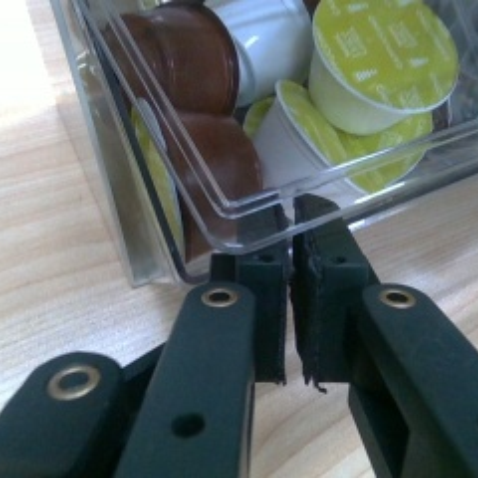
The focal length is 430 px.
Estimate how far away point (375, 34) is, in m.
0.14
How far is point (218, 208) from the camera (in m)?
0.10
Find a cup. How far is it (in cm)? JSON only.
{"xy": [383, 78], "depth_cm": 13.8}
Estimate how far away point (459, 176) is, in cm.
14.1
